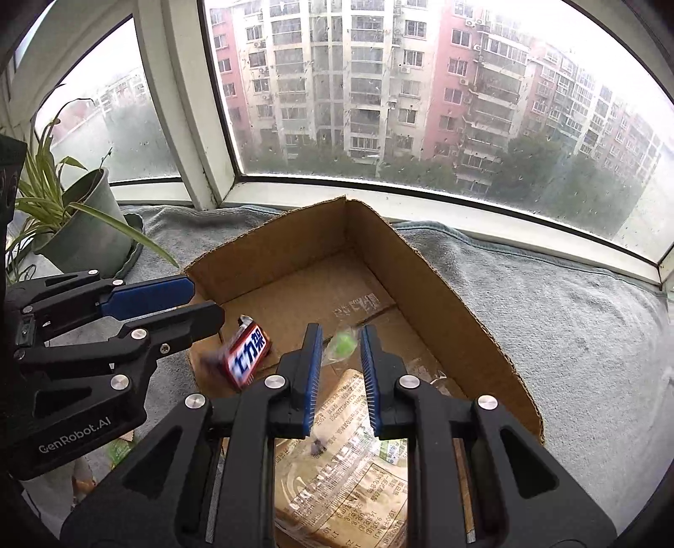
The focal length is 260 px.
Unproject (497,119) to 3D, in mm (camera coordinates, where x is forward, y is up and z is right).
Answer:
(195, 149, 162)

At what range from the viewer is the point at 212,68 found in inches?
7.62

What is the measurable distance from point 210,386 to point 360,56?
0.292 metres

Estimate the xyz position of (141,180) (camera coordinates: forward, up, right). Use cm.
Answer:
(34.7, 15.3, -35.1)

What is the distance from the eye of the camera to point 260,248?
0.214 metres

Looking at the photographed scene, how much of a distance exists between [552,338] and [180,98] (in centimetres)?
46.1

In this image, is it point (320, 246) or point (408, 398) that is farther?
point (320, 246)

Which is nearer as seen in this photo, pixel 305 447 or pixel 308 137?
pixel 305 447

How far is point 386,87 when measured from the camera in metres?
0.204

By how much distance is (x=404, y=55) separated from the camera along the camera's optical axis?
173 mm

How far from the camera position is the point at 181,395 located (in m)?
0.176

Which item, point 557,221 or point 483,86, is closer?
point 483,86

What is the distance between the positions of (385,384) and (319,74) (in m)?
0.261

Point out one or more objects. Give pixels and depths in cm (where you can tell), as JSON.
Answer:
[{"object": "clear biscuit bag", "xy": [337, 485]}, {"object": "cardboard box", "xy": [442, 294], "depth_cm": 17.1}]

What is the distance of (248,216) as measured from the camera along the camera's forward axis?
0.295 m

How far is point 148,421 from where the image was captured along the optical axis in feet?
0.510

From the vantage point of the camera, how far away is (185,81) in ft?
0.579

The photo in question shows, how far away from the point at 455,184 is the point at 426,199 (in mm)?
41
